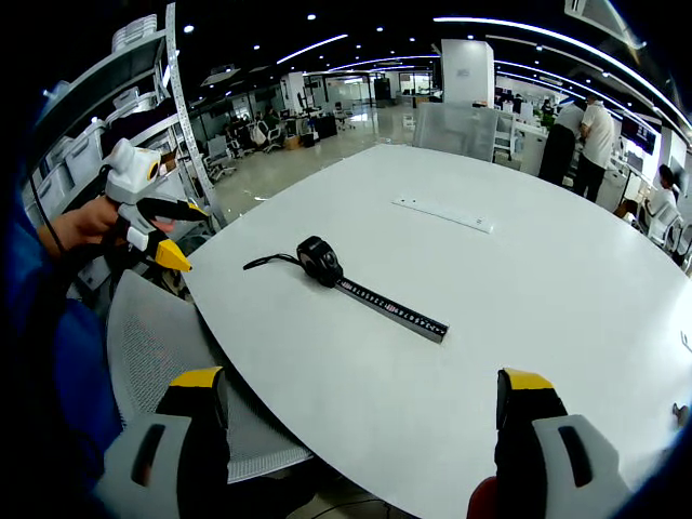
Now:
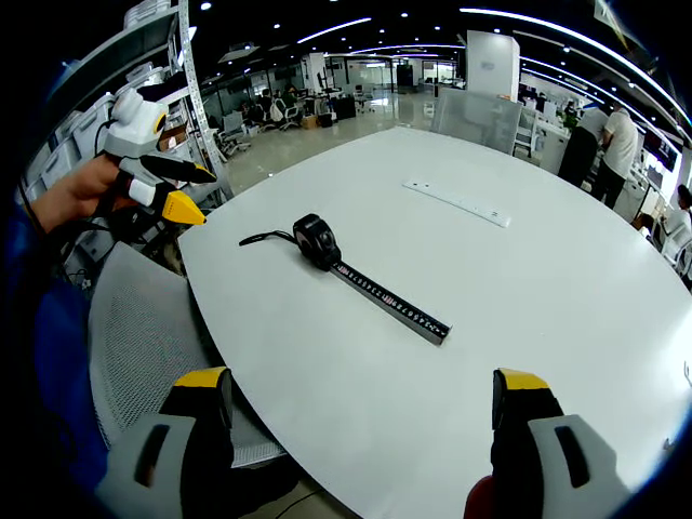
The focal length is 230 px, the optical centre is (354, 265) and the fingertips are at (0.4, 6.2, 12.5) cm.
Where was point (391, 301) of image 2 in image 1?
[394, 308]
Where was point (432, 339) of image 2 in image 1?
[434, 338]
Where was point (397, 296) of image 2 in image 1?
[398, 304]
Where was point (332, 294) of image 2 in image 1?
[337, 308]
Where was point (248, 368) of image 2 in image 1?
[265, 381]
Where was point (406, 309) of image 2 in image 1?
[407, 314]
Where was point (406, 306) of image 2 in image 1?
[407, 312]
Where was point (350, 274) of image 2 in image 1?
[354, 288]
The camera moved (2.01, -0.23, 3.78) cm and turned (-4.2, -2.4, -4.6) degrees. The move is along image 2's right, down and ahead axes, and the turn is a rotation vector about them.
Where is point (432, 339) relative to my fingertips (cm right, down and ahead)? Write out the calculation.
In image 1: (434, 338)
Lens distortion: too large to triangulate
Depth ≈ 29.0 cm
Right of the camera ≈ 10.7 cm
Down from the camera ≈ 10.1 cm
Offset = (right, down, depth) − fingertips = (10.7, 10.1, 29.0) − (0.4, 6.2, 12.5) = (10.3, 3.9, 16.5) cm
Between the fingers? no
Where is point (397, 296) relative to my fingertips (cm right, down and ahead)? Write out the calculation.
In image 1: (398, 304)
Lens distortion: small
With the camera's turn undone = (398, 304) rotated by (4.2, 2.4, 4.6) degrees = (405, 291)
Disparity in x = 405 − 397 = 8 px, too small to triangulate
Depth ≈ 33.6 cm
Right of the camera ≈ 6.4 cm
Down from the camera ≈ 4.7 cm
Offset = (right, down, depth) − fingertips = (6.4, 4.7, 33.6) − (0.4, 6.2, 12.5) = (6.0, -1.5, 21.1) cm
Between the fingers? no
